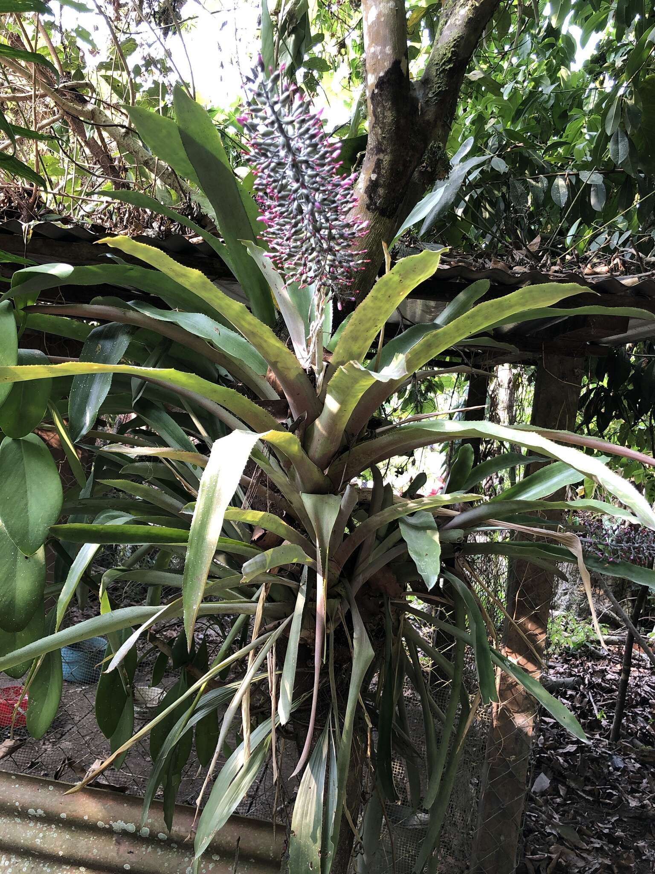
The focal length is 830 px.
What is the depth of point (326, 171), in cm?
124.5
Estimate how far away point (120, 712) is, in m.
1.751
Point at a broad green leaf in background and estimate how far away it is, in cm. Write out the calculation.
Position in the image: (223, 197)
Edges: (177, 85), (270, 323)
Apparent span = √((270 - 177)² + (323 - 85)²) = 256 px
Actual span ≈ 47.0 cm
Distance from the camera = focal length · actual span / apparent span = 830 · 47.0 / 256 = 152.4 cm
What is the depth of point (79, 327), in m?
1.612
